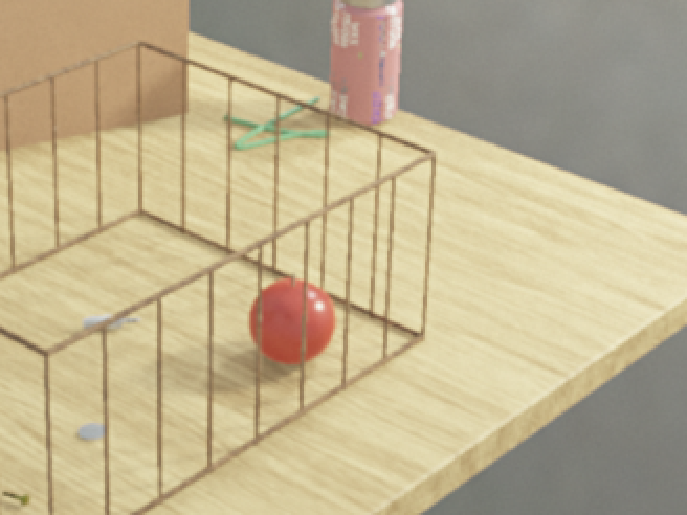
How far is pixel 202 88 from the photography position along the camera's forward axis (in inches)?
72.59

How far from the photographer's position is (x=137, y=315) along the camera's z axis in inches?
57.79

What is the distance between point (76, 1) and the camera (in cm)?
168.1

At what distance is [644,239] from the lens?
1.605 metres

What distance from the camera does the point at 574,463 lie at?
2259mm

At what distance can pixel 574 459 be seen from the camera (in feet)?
7.405

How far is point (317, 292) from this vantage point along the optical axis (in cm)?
139.7

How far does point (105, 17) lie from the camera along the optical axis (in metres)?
1.703
